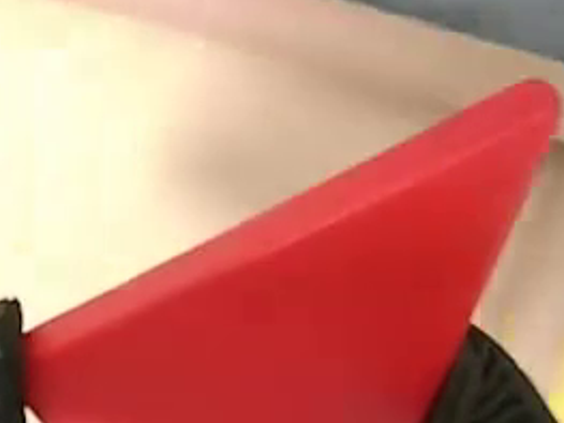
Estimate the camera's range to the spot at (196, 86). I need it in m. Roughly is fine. About 0.15 meters
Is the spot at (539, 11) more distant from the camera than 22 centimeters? No
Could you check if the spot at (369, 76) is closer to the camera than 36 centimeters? Yes
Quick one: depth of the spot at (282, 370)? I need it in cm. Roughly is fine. About 11 centimeters
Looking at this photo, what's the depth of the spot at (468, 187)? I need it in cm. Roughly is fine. About 10 centimeters
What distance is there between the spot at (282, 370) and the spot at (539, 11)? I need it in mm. About 73 millimeters
